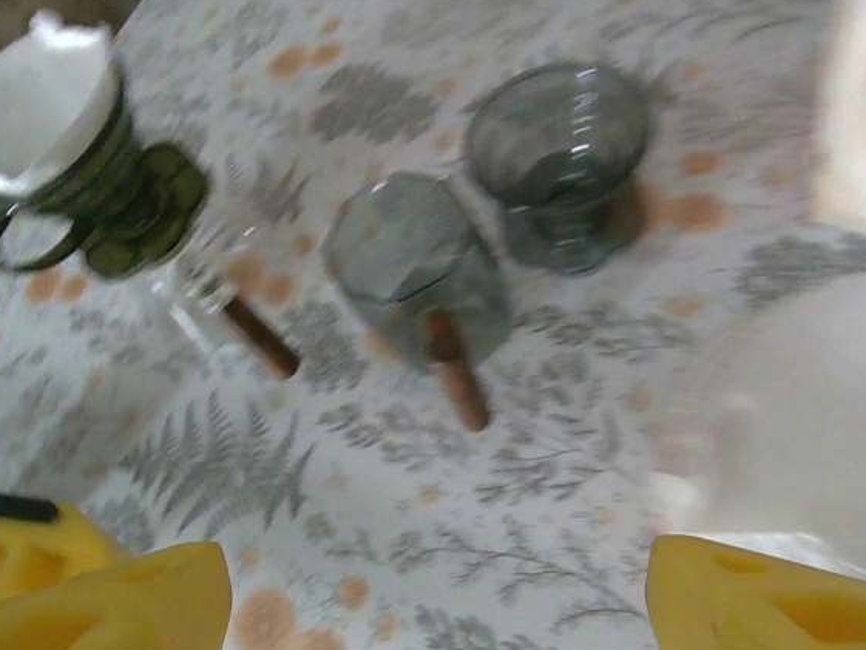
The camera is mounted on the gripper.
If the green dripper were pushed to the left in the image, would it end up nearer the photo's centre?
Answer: no
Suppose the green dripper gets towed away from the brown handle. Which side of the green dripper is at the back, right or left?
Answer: right
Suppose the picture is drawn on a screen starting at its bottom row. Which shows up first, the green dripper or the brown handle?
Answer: the brown handle
